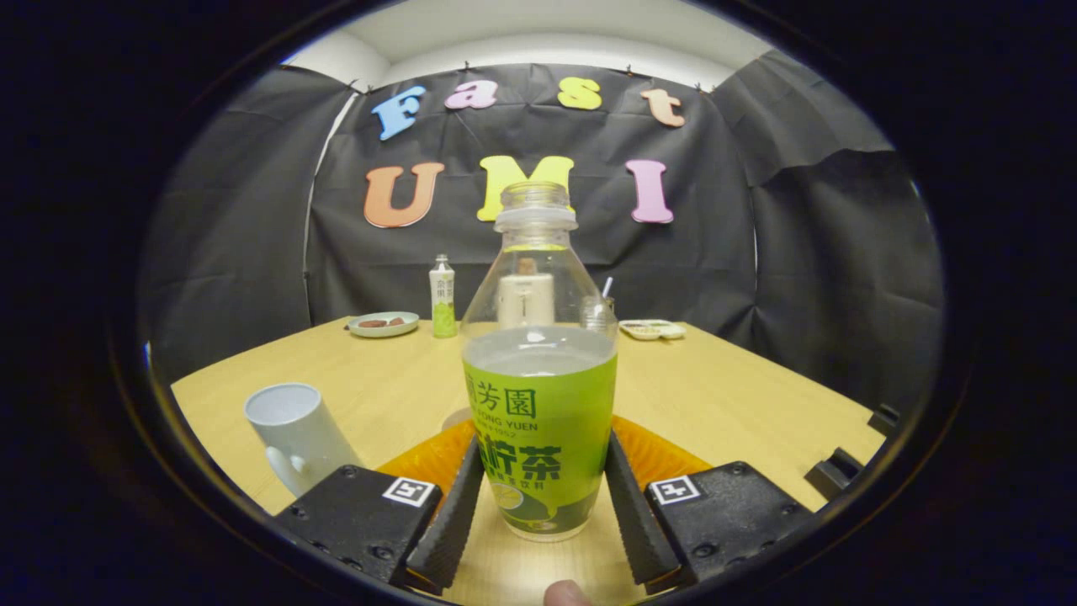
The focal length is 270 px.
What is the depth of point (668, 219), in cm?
83.2
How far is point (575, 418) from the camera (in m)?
0.09
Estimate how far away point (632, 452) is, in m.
0.10
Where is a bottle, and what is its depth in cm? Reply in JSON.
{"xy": [540, 346], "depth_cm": 9.3}
